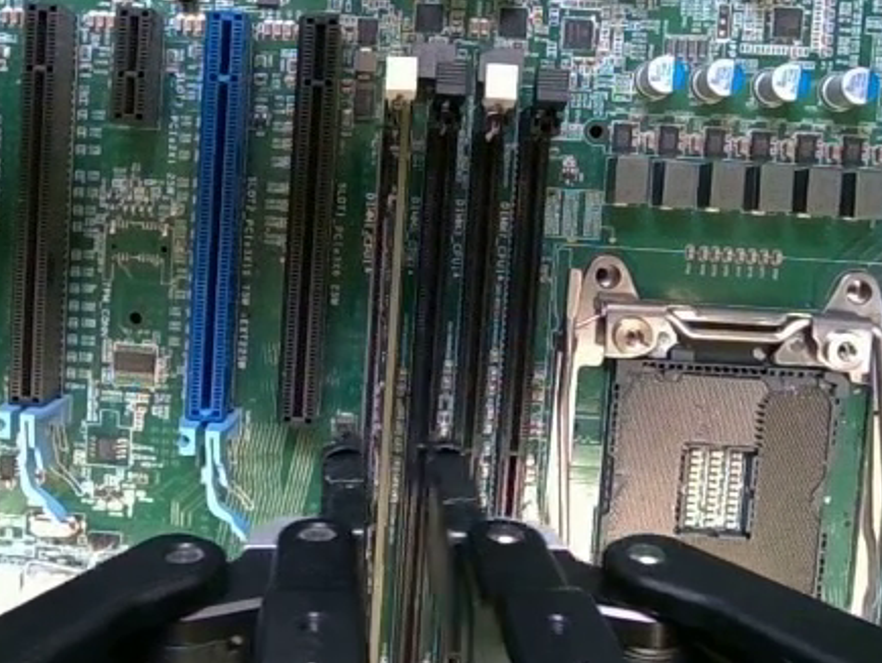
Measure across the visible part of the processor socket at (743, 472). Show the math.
Actual span ~ 4.9 cm
Edges: (607, 451), (822, 484)
Span in pixels = sqrt((822 - 607)**2 + (484 - 451)**2) = 218 px
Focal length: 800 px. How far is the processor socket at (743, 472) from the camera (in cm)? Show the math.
Distance from the camera = focal length * actual span / span in pixels = 800 * 4.9 / 218 = 18.0 cm
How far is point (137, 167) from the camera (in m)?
0.186
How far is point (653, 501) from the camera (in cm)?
18.1
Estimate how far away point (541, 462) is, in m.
0.182
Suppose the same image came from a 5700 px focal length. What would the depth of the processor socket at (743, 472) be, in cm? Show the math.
Distance from the camera = focal length * actual span / span in pixels = 5700 * 4.9 / 218 = 128.1 cm
